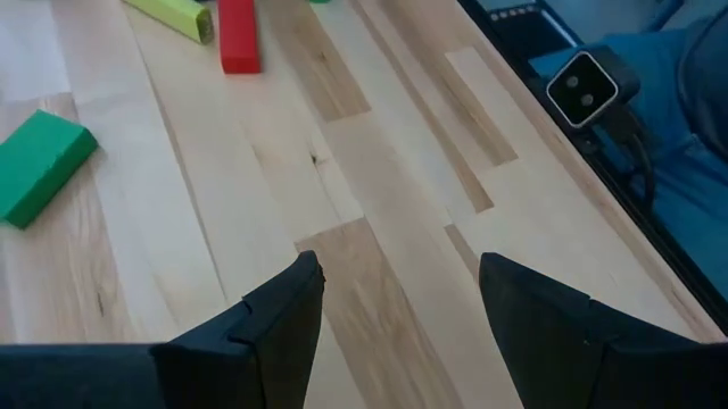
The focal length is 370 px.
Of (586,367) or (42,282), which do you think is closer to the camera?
(586,367)

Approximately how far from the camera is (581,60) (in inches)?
10.28

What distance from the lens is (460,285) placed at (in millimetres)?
218

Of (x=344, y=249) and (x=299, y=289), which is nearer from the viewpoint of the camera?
(x=299, y=289)

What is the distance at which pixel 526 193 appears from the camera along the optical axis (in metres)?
0.26

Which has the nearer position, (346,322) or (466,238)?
(346,322)

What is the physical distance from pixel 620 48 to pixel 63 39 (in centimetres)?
79.3

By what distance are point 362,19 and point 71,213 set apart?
24.9 cm

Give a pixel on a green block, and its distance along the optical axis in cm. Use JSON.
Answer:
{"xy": [41, 165], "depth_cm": 18.7}

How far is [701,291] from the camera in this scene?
0.25m

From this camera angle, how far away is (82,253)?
0.18 m

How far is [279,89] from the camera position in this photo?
0.26 meters

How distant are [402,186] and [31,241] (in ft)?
0.67

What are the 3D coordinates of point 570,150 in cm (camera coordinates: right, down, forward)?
(15.8, -4.5, 28.6)

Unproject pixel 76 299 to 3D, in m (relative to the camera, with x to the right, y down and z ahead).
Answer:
(-0.141, 0.044, 0.176)

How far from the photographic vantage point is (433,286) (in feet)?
0.70

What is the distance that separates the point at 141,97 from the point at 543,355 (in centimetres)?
25.9

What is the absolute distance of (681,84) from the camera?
0.61 m
